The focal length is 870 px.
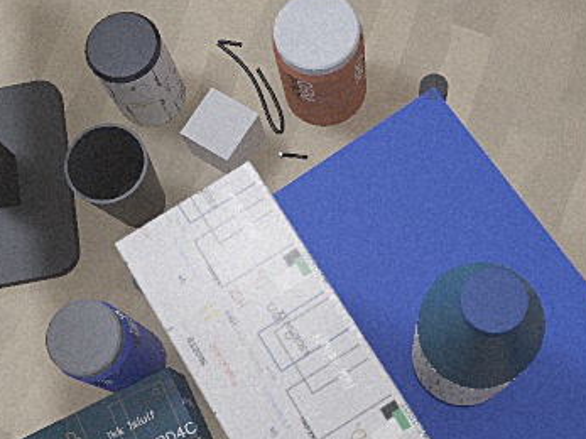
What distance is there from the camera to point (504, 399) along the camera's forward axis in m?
0.551

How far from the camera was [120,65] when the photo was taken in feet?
2.741

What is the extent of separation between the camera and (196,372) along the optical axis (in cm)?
37.2

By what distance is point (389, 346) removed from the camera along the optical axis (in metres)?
0.569

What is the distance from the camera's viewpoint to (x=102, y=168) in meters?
0.867

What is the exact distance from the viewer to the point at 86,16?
98.3cm

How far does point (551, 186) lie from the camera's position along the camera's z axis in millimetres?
870

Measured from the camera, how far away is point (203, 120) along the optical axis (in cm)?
86.9

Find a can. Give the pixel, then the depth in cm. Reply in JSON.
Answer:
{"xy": [135, 68], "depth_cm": 83.3}
